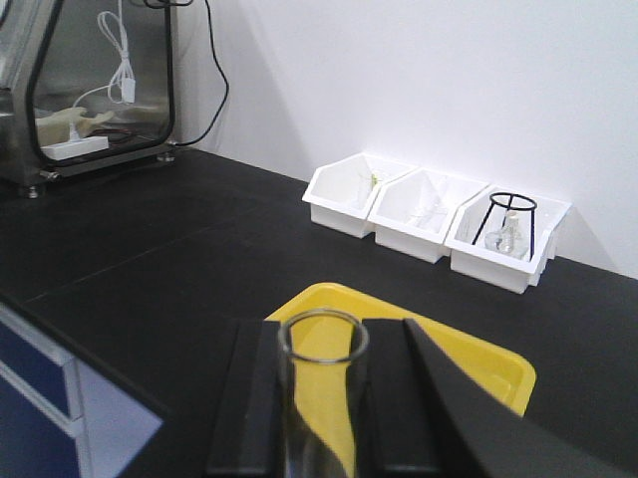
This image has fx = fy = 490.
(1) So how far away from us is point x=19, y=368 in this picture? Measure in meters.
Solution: 0.865m
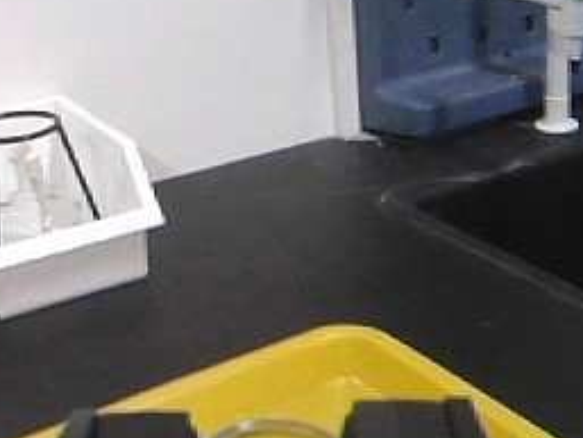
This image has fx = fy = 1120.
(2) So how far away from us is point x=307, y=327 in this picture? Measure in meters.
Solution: 0.839m
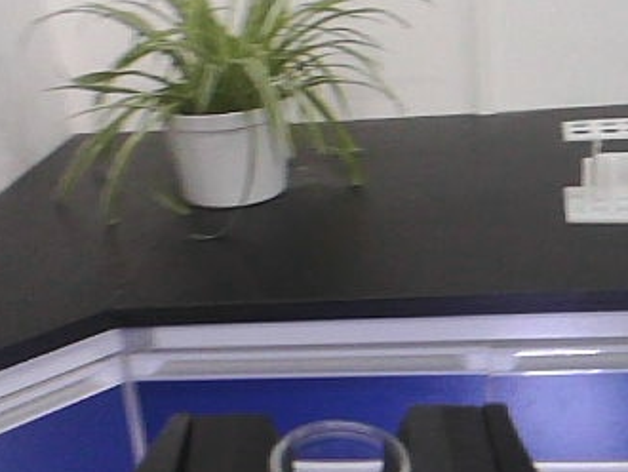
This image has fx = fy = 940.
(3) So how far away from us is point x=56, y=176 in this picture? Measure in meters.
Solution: 1.421m
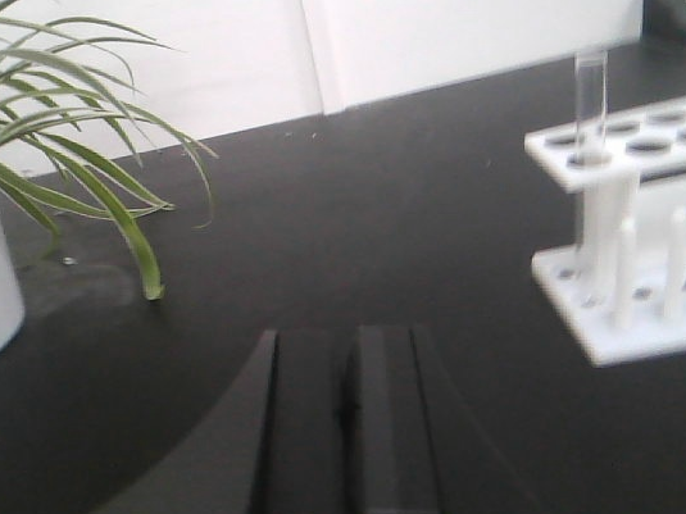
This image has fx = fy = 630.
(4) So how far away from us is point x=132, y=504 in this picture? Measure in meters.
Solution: 0.072m
